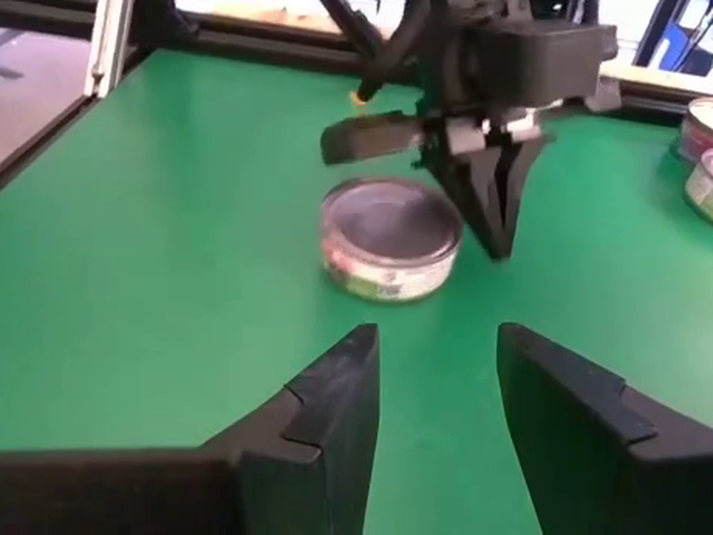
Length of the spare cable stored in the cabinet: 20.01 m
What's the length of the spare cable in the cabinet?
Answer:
20.01 m
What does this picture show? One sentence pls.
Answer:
Two dark robot grippers over a green surface, with a short labelled can between them and more cans at the right edge.
Judging by the image, how wide do you think the tuna tin at pixel x=390, y=235 is?
Answer:
3.2 in.
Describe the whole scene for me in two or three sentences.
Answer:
A wrist camera looks out over a green work surface, with its own dark gripper fingers at the bottom of the frame. A short round can sits near the middle, with a second dark robot gripper reaching in next to it from the top. More cans are partly visible at the right edge, and dark framing runs along the back of the surface.
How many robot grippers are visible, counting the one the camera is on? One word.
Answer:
Two
